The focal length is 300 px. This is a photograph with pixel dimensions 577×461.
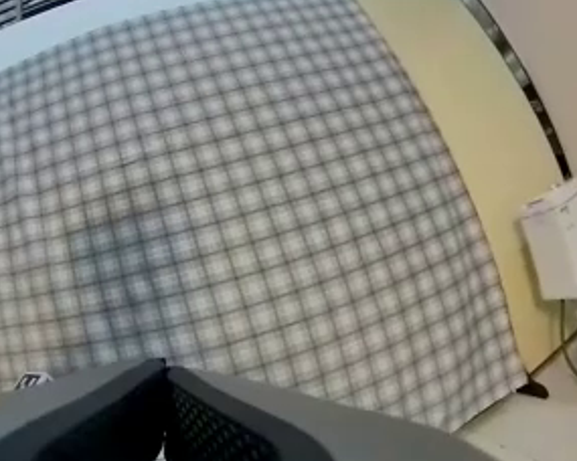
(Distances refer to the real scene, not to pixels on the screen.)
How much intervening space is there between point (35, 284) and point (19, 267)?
0.080 m

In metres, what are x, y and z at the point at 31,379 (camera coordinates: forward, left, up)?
(0.621, 0.688, -0.457)

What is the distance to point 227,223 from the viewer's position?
861 millimetres

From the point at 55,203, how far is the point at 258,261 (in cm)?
64.0

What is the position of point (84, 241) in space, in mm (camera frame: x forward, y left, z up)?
(739, 572, -39)

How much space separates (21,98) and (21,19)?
1.924 m

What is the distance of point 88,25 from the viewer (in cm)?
160.4

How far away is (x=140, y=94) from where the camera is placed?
86.9cm

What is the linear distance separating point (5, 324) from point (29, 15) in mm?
2742

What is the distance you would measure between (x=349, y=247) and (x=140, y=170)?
26.00 inches

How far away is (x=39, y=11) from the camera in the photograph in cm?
166.1

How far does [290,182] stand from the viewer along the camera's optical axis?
0.939m

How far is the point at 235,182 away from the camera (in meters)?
0.891

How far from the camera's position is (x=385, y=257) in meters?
0.976

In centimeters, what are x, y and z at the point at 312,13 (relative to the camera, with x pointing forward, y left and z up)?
(113.4, -15.6, 87.0)

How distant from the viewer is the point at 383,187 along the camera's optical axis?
1023 mm

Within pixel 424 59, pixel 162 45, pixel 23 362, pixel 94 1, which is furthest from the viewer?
pixel 94 1

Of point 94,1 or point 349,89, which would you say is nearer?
point 349,89

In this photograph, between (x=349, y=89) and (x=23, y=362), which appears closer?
(x=23, y=362)

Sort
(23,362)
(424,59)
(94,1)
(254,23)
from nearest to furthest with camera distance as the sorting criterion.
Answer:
(23,362), (254,23), (424,59), (94,1)

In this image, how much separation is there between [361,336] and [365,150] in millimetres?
571

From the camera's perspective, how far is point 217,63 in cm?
96.5

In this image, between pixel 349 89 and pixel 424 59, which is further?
pixel 424 59
